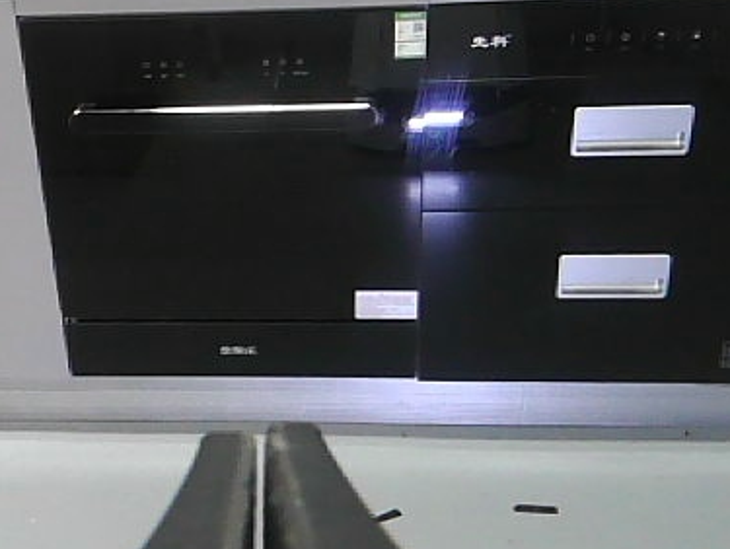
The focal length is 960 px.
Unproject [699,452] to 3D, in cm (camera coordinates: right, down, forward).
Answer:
(52.6, 28.3, 163.8)

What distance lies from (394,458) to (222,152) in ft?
1.89

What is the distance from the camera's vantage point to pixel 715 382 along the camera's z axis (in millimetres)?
1629

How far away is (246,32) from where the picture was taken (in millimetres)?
1340

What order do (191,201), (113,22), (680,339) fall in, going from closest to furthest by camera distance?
(113,22)
(191,201)
(680,339)

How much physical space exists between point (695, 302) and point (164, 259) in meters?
0.82

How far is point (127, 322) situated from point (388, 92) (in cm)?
56.1

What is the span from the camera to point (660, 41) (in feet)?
4.49

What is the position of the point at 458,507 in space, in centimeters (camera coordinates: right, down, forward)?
(13.7, 35.0, 149.8)

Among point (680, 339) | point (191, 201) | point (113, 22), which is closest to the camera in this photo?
point (113, 22)

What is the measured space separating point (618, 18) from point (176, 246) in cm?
71.1

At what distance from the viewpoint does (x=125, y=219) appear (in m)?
1.46

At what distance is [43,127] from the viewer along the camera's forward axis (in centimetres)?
138.5

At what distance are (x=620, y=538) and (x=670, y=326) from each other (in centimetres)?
34.0

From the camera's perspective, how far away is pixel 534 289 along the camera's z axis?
1.54 metres

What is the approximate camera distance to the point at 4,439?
1.61 m

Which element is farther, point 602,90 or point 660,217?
point 660,217

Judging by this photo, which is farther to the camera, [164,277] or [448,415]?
[448,415]

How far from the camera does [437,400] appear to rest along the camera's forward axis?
5.389ft

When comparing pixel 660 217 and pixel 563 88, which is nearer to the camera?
pixel 563 88

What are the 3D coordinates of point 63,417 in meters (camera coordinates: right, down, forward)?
(-0.522, 0.249, 1.640)

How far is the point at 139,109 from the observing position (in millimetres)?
1369

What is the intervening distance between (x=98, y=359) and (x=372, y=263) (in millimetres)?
486
